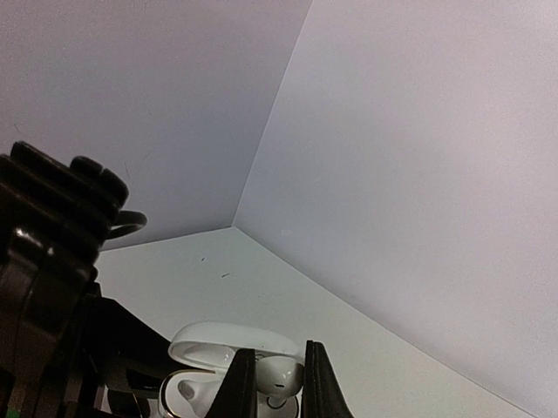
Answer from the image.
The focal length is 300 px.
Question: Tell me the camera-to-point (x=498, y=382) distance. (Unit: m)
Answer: 0.472

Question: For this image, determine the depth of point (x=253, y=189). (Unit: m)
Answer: 0.794

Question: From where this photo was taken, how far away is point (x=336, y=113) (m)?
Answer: 0.645

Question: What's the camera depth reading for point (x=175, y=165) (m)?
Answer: 0.585

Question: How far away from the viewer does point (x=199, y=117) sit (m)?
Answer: 0.575

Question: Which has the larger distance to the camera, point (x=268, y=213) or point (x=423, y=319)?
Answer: point (x=268, y=213)

